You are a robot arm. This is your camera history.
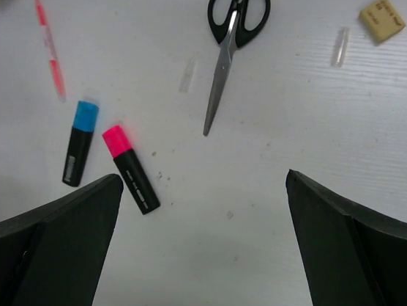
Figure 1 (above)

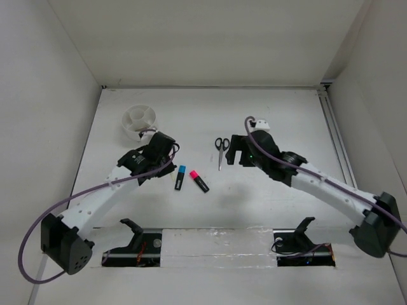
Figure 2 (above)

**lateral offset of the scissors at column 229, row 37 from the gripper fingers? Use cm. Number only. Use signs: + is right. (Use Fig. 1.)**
2.1

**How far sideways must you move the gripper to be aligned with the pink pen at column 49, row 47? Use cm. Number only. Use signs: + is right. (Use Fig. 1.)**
-20.3

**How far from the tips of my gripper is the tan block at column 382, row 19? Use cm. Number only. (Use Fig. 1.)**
21.5

